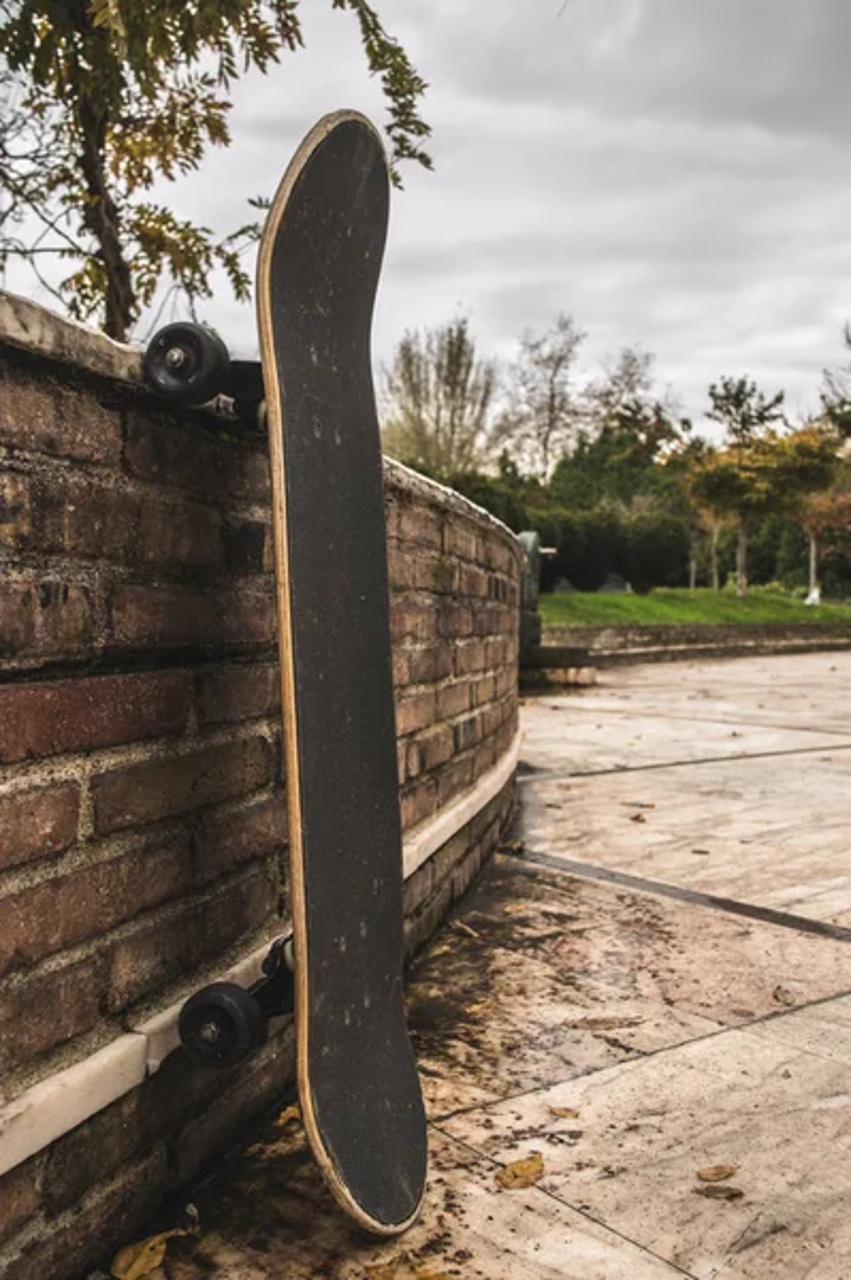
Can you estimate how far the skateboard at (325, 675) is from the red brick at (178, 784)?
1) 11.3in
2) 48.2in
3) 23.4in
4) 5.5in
4
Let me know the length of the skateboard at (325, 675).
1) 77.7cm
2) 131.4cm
1
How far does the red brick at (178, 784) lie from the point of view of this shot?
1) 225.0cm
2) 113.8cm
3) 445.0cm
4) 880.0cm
2
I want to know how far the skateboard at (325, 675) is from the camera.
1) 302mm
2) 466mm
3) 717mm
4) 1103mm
4
